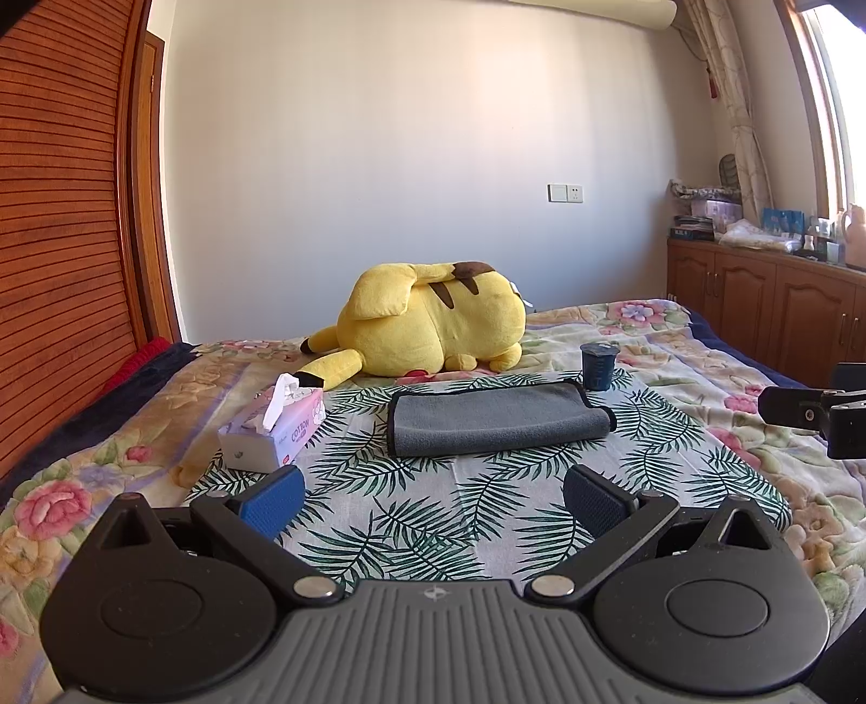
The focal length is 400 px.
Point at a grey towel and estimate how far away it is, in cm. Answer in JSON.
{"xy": [498, 420], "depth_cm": 54.2}
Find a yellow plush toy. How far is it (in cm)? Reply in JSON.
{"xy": [428, 320], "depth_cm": 78.3}
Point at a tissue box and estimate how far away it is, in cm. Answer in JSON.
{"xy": [276, 434], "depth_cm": 44.3}
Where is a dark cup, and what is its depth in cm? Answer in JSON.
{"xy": [598, 367], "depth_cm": 62.0}
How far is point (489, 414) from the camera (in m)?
0.564
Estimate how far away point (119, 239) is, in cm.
67.9
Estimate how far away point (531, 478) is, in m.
0.423
